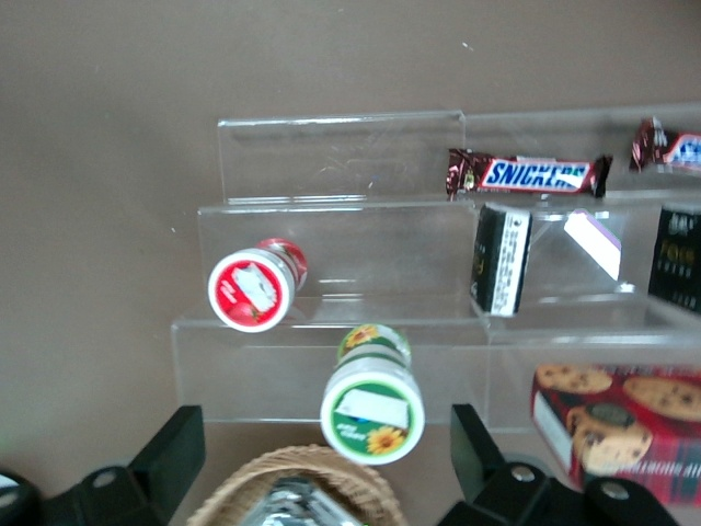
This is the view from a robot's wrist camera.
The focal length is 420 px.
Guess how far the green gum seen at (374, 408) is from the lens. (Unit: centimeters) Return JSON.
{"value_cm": 22.1}
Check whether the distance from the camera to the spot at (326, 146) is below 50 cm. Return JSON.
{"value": true}
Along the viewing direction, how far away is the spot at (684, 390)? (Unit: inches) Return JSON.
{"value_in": 9.9}
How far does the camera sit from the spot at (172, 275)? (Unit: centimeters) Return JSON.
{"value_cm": 45.7}
